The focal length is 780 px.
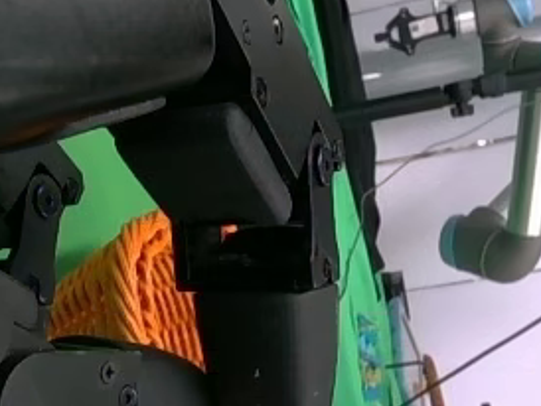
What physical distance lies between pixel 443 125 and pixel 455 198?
0.604 ft

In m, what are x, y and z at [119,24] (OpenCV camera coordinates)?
(-0.016, -0.018, 0.082)

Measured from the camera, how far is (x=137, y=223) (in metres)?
0.289

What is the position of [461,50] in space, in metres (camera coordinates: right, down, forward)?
(0.401, -0.320, 1.694)

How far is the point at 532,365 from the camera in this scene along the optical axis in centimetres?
199.1

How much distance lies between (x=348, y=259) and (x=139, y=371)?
0.933 metres

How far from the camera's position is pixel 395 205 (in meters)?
1.980

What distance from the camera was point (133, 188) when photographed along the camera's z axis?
0.524 meters

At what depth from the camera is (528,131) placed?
4.791 ft

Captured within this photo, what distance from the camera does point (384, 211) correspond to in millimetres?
1985

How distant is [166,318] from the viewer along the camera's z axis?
42.7 cm

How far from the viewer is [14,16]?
70 millimetres

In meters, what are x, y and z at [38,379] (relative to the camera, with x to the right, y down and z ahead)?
(-0.032, 0.024, 0.102)

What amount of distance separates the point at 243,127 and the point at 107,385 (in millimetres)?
45

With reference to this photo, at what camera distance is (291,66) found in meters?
0.131

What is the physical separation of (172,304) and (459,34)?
1192mm

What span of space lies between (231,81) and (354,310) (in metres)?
0.966

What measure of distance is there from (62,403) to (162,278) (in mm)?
324
